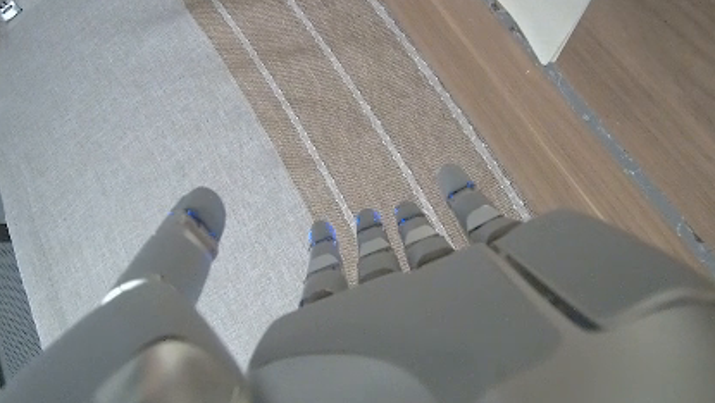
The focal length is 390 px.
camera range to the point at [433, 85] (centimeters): 58.0
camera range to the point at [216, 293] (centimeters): 63.1
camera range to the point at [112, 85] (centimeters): 75.4
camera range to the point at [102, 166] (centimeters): 73.1
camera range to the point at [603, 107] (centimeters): 24.4
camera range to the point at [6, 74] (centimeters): 84.1
